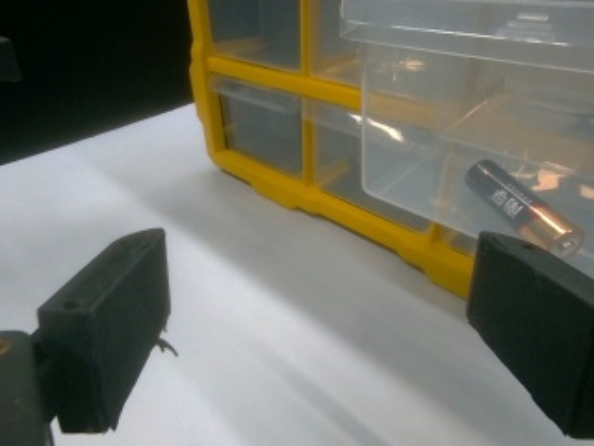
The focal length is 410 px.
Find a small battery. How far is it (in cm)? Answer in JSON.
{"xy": [542, 227], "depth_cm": 12.6}
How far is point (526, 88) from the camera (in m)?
0.111
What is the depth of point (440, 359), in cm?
23.6
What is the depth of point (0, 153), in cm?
49.0
